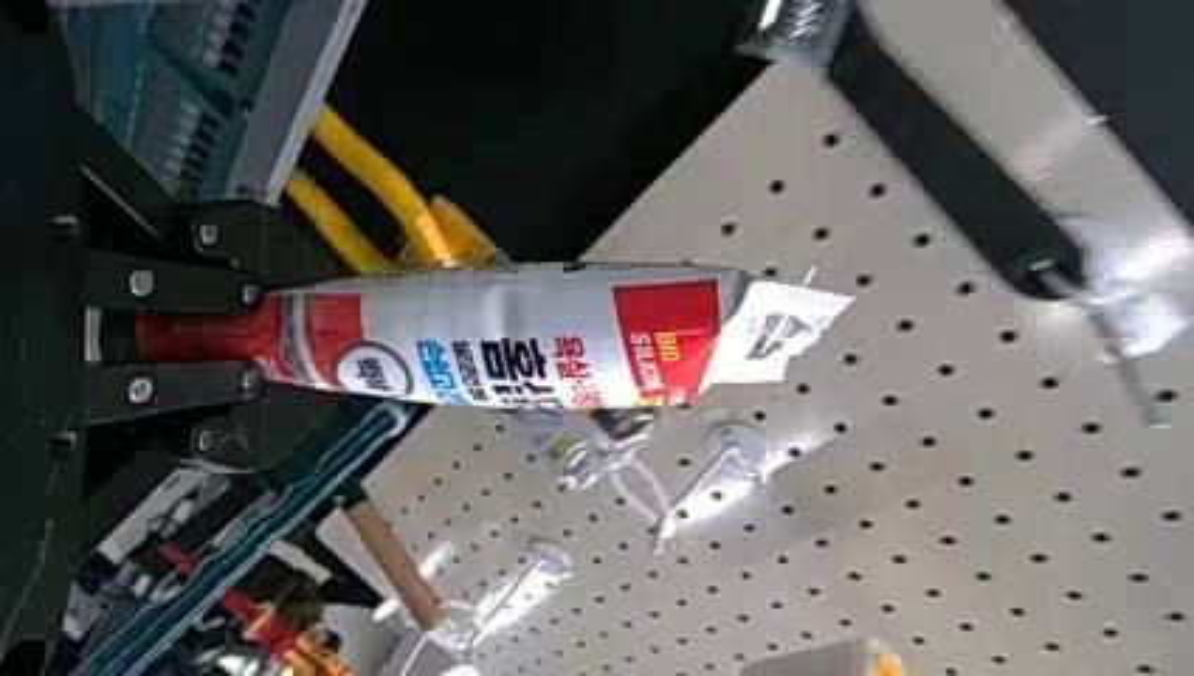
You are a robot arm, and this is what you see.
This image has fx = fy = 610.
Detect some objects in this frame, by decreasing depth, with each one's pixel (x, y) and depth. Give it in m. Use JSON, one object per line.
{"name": "metal pegboard hook", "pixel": [550, 559], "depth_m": 0.441}
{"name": "metal pegboard hook", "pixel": [739, 443], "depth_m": 0.337}
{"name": "yellow handled tool", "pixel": [440, 235], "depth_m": 0.254}

